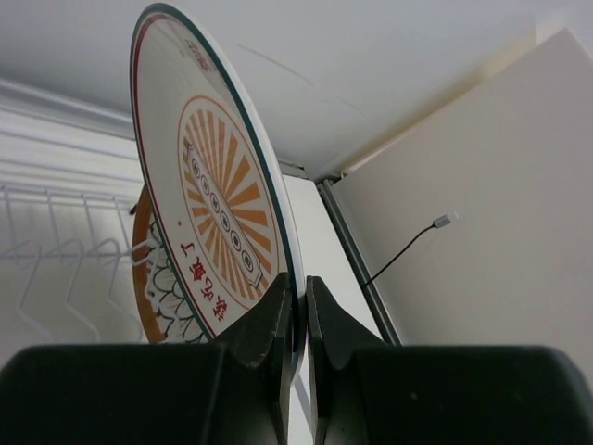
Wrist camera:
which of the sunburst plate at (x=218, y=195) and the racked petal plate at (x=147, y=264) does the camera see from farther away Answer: the racked petal plate
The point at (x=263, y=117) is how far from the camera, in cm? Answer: 64.2 centimeters
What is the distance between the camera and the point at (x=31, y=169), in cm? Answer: 33.8 centimeters
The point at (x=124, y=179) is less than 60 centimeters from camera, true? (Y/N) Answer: Y
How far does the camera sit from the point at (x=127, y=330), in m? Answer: 0.334 meters
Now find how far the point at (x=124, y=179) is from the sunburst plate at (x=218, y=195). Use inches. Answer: 10.8 inches
